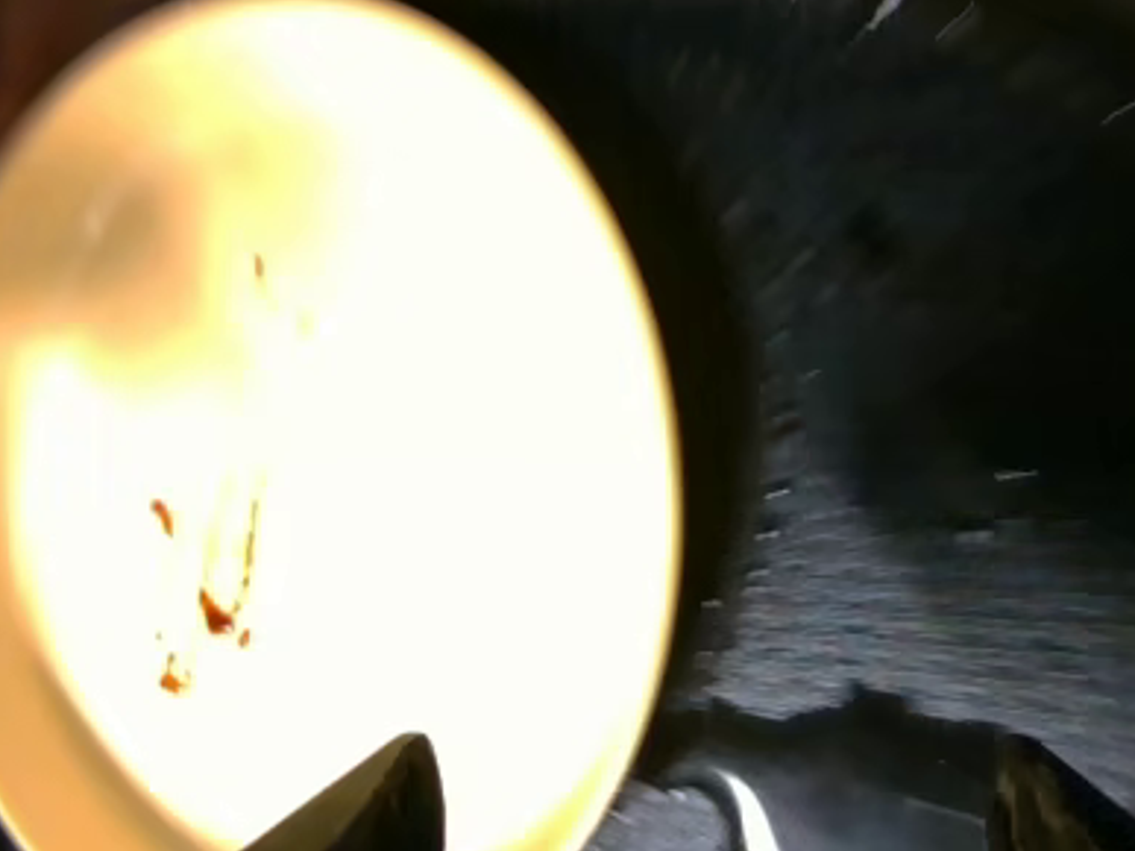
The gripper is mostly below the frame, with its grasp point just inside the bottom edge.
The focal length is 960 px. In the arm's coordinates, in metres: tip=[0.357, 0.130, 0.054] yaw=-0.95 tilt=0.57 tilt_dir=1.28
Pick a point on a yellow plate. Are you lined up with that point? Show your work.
Yellow plate: pixel (306, 388)
Spot straight below the gripper: (842, 697)
Offset right in the image ≈ -0.107 m
Offset up in the image ≈ 0.052 m
Image right, in the arm's axes = (cos(yaw), sin(yaw)) = (cos(-0.95), sin(-0.95)) = (0.582, -0.813)
Image up, in the arm's axes = (-sin(yaw), cos(yaw)) = (0.813, 0.582)
Move = offset right × image right + offset up × image up = -0.107 × (0.582, -0.813) + 0.052 × (0.813, 0.582) = (-0.020, 0.117) m
Goal = tip + move = (0.357, 0.130) + (-0.020, 0.117) = (0.337, 0.247) m
Distance to move = √((-0.020)² + 0.117²) = 0.119 m
Lined up (within 0.02 m)? 0.119 ≥ 0.02, so no
